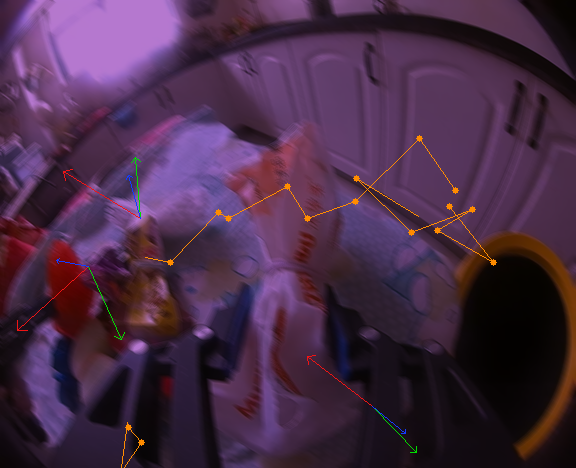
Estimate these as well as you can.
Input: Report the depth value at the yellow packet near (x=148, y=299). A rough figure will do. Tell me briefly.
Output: Looks like 5in.
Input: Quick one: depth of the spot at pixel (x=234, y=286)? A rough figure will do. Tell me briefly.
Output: About 6in.
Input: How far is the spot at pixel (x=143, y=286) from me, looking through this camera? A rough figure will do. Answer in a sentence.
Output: The spot at pixel (x=143, y=286) sits about 5in away.
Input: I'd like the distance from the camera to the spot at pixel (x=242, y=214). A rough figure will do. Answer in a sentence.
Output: The depth is 8in.
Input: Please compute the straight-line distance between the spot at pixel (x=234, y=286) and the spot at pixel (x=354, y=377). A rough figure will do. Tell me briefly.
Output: roughly 5in
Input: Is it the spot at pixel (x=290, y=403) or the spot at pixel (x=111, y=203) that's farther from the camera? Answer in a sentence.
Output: I'd go with the spot at pixel (x=111, y=203).
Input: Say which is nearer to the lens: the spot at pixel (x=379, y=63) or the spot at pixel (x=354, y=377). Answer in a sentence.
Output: The spot at pixel (x=354, y=377) is the nearer one.
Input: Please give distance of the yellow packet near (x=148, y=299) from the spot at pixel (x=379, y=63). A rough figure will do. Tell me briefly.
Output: Roughly 26in.
